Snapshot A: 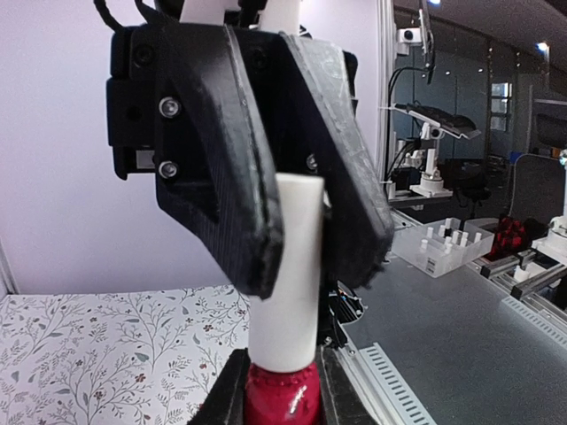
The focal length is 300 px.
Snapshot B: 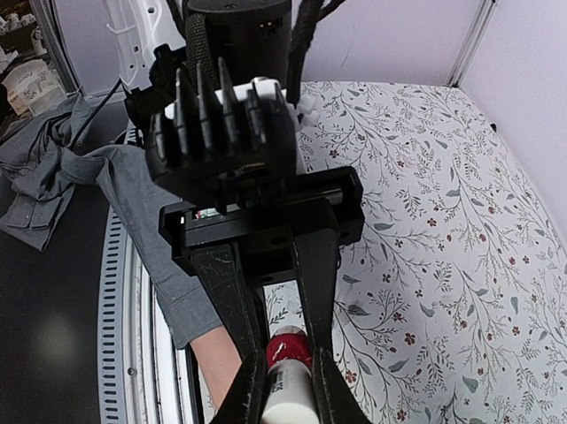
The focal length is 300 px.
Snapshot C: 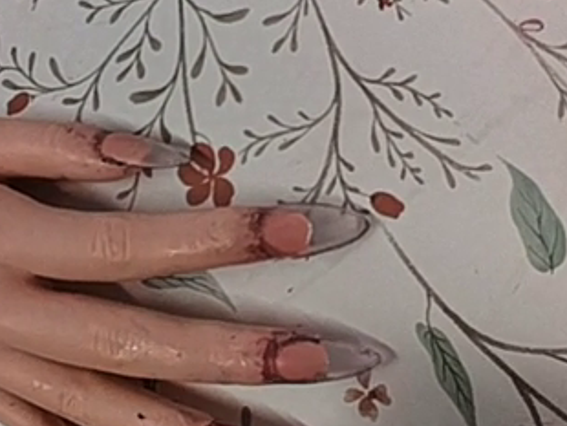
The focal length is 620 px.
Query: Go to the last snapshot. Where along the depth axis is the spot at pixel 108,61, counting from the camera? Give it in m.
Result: 0.181 m
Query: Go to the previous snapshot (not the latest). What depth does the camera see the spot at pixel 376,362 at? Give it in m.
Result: 0.340 m
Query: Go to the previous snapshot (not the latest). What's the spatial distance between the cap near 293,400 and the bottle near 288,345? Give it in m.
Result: 0.049 m
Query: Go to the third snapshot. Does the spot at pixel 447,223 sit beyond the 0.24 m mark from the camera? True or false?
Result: false
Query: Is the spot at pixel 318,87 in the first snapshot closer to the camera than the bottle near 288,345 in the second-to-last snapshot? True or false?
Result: true
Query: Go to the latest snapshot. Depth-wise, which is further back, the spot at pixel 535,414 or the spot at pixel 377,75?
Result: the spot at pixel 377,75
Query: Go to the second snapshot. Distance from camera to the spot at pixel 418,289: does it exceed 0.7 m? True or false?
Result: false
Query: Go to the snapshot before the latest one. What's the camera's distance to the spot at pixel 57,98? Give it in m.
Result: 0.537 m
